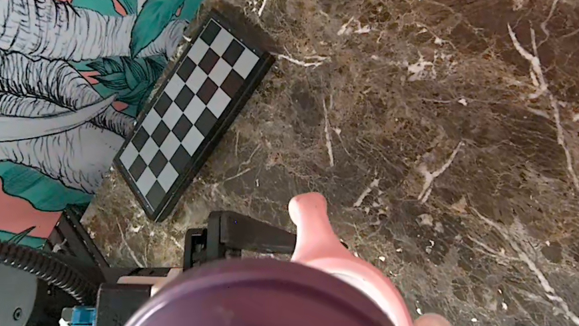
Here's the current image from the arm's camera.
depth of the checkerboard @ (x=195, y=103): 25.7 inches
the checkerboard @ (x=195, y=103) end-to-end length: 10.9 inches
